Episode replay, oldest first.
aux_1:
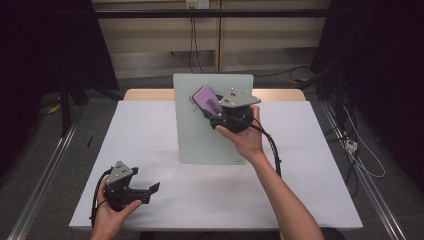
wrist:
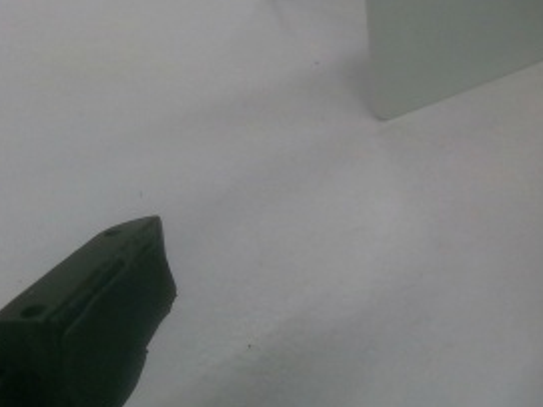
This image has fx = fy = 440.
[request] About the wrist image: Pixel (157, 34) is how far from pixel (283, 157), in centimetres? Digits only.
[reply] 11.7
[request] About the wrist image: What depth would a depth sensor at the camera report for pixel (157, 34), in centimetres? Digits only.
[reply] 25.2
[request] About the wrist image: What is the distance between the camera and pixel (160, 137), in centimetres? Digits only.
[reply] 20.1
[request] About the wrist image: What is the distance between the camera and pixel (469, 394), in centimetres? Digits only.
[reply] 12.9
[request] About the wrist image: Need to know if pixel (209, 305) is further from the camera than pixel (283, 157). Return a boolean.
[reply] false
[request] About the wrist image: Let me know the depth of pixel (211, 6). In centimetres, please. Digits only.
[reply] 27.1
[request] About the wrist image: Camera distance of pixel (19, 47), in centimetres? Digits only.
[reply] 24.4
